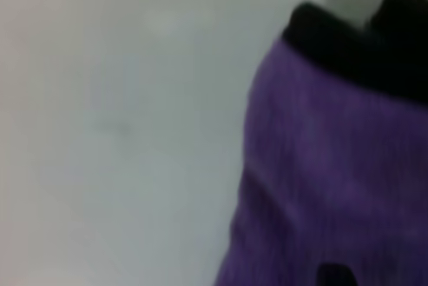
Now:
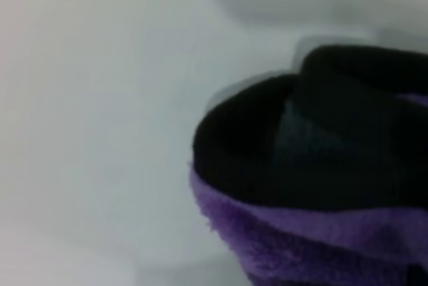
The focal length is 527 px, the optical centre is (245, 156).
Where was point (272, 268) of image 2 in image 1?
moved
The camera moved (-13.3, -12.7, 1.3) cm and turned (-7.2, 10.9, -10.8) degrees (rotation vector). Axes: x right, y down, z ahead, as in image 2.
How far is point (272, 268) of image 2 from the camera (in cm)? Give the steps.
In image 1: it moved, so can't triangulate
Depth ≈ 10.2 cm
